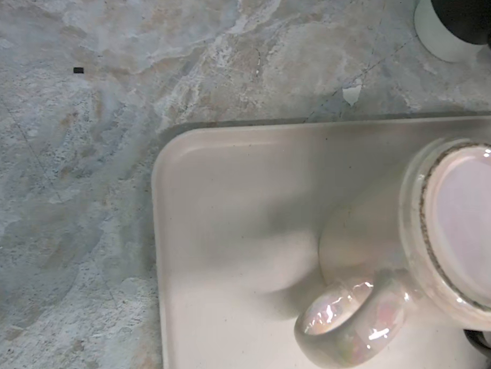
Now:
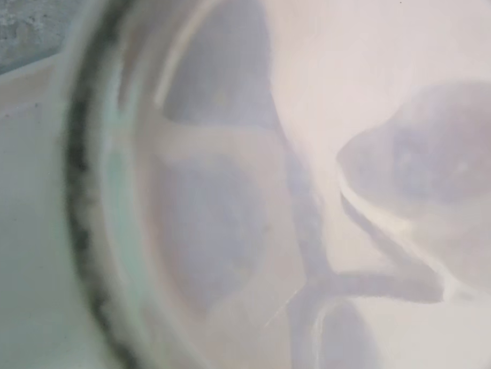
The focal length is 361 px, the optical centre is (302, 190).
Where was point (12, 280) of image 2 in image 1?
[211, 234]
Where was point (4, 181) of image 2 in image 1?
[220, 179]
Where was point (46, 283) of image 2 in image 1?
[229, 242]
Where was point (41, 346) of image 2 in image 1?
[216, 278]
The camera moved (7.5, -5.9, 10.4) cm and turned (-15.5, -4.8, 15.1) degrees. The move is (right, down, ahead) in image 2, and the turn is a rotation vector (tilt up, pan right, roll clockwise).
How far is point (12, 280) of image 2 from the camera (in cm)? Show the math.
In image 1: (211, 234)
Lens distortion: small, but non-square pixels can throw off triangulation
Estimated depth: about 14.3 cm
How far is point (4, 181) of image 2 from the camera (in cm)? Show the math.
In image 1: (220, 179)
Lens distortion: small
With the camera's turn undone = (220, 179) rotated by (15.5, 4.8, -15.1) degrees = (236, 99)
Parallax in x = 236 - 4 = 232 px
Pixels from centre = 236 - 302 = -66 px
Depth = (focal length * move right - pixels from centre * move ahead) / parallax = (361 * 7.5 - (-66) * 10.4) / 232 = (2707.5 - (-686.4)) / 232 = 3393.9 / 232 = 14.6 cm
